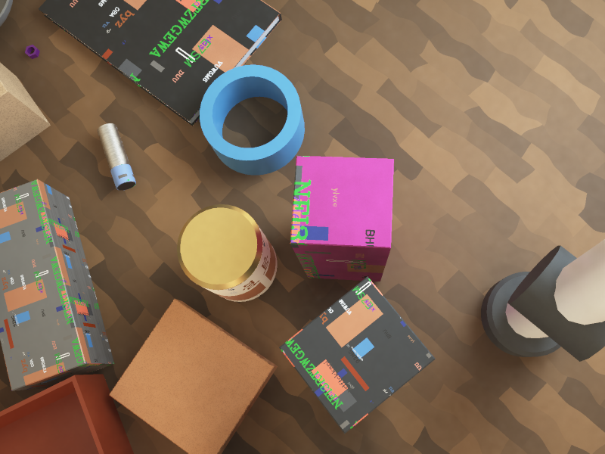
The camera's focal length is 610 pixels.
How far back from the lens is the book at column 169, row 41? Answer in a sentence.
It's about 672 mm away.
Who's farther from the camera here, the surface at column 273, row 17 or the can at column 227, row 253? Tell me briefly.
Farther: the surface at column 273, row 17
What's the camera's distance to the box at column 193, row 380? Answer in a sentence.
It's about 576 mm away.
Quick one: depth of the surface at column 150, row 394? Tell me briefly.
Around 577 mm.
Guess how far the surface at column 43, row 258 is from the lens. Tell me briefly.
Roughly 572 mm.
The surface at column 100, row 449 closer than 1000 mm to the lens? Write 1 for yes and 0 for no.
1
